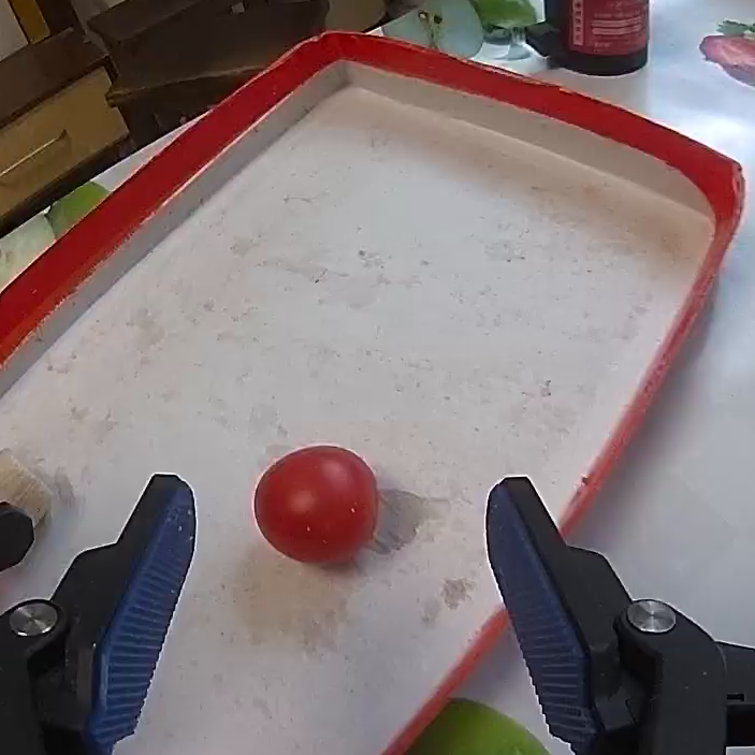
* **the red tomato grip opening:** 1.3 inches
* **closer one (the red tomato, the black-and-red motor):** the red tomato
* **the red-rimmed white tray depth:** 8.9 inches
